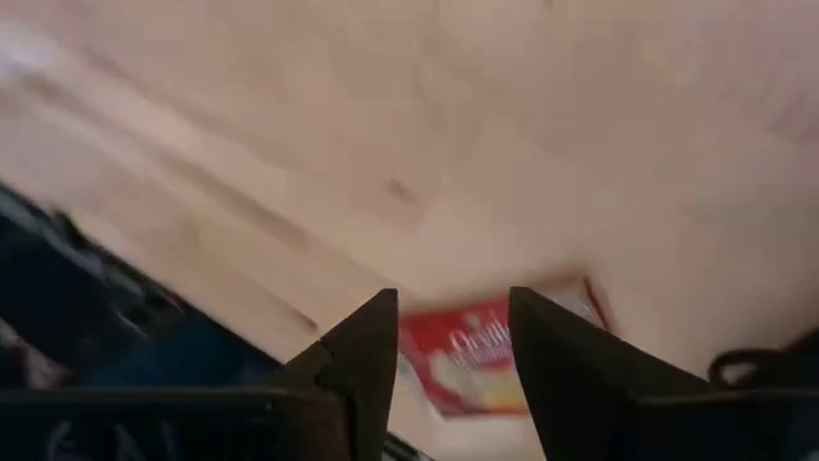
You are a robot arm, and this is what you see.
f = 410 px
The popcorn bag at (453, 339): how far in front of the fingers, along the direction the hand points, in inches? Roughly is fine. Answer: 6 inches
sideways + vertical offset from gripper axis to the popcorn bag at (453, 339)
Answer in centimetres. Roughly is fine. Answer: right by 2 centimetres, then down by 12 centimetres
